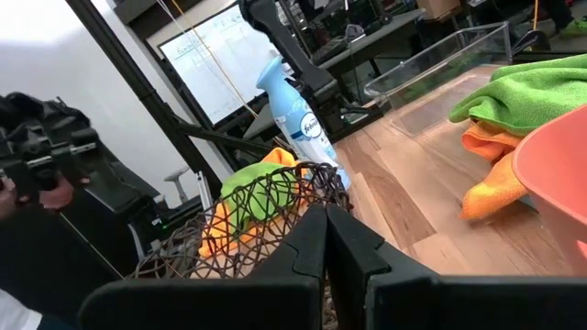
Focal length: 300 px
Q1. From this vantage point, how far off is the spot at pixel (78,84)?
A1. 8.5 feet

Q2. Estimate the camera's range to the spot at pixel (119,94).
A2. 9.0 feet

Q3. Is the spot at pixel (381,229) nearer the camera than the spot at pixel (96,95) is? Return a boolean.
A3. true

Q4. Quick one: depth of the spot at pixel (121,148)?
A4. 9.1 feet

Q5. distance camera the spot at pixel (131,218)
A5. 2.8 feet

